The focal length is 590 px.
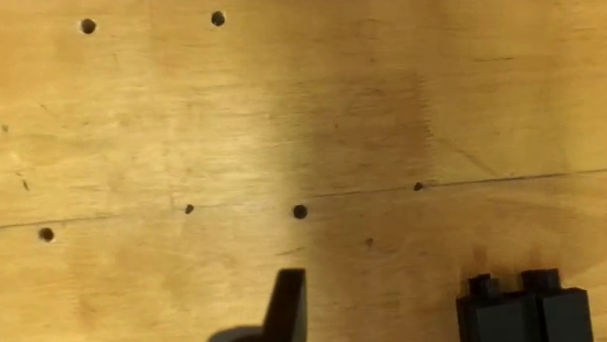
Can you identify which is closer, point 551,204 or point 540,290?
point 540,290

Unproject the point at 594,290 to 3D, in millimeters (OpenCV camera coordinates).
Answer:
(190, 78, 368)

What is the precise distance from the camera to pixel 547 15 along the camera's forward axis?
37.6cm

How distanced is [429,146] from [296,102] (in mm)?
90

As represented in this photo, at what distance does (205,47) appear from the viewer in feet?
1.265

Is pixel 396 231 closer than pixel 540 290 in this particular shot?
No

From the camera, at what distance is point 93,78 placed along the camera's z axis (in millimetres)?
387

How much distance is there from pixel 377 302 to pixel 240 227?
3.96 inches

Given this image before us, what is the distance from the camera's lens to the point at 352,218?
0.377 metres

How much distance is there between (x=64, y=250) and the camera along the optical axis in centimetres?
38.4

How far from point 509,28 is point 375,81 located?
93 mm

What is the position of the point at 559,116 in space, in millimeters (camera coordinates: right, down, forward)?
(166, -35, 373)

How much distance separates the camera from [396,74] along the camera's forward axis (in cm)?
37.9

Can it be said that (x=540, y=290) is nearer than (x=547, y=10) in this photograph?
Yes

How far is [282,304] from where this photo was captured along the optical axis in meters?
0.132

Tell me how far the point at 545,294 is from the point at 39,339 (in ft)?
1.031

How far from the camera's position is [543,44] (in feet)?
1.231

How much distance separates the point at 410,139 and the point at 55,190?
0.227m

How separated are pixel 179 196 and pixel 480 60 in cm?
21.1

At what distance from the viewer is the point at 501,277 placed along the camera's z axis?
14.61 inches

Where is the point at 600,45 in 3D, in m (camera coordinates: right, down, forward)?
(0.193, -0.081, 0.373)
